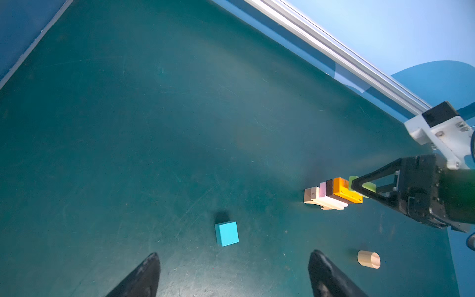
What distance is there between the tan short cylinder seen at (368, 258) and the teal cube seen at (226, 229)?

33.5 centimeters

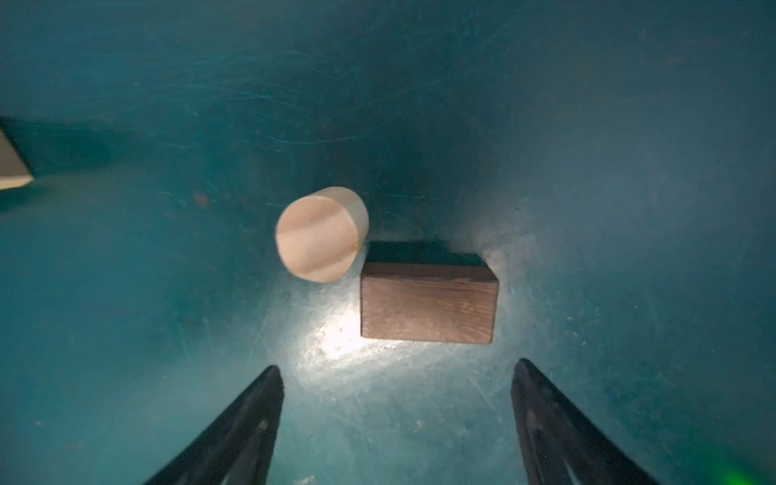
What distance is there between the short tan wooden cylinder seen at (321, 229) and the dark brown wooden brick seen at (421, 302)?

5.3 centimeters

